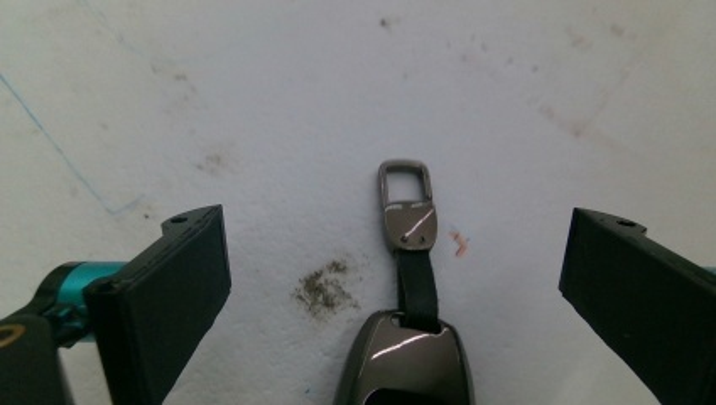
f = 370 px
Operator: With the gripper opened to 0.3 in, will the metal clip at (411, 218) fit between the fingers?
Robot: No.
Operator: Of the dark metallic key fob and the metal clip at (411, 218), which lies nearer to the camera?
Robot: The dark metallic key fob.
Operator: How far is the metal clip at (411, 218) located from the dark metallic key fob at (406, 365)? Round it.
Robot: 2 in.
